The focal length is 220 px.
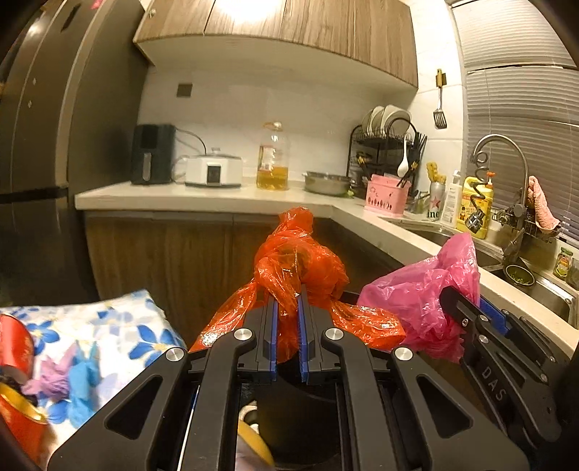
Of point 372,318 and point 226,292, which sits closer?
point 372,318

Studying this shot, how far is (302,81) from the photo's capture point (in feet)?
3.633

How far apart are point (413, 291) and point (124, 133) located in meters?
1.306

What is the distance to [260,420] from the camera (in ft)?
0.897

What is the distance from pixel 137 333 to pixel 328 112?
1.395 meters

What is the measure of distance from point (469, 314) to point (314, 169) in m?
1.278

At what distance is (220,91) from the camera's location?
103.0 centimetres

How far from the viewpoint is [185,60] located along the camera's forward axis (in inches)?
34.48

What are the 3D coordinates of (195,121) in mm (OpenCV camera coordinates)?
(-512, -639, 1049)

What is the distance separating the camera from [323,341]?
2.97 inches

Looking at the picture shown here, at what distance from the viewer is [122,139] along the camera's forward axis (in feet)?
2.744

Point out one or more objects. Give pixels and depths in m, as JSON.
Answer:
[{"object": "pink bag", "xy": [427, 294], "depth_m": 0.134}, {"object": "orange bag", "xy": [300, 264], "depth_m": 0.132}, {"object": "floral tablecloth", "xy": [119, 326], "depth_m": 0.283}]

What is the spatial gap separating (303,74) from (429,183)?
956 millimetres

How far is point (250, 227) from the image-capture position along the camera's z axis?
2.468ft

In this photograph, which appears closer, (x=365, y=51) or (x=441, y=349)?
(x=441, y=349)

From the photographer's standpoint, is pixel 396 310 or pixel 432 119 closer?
pixel 396 310

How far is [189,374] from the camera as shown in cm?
6.1

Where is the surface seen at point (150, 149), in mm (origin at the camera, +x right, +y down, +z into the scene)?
(-635, -407, 837)
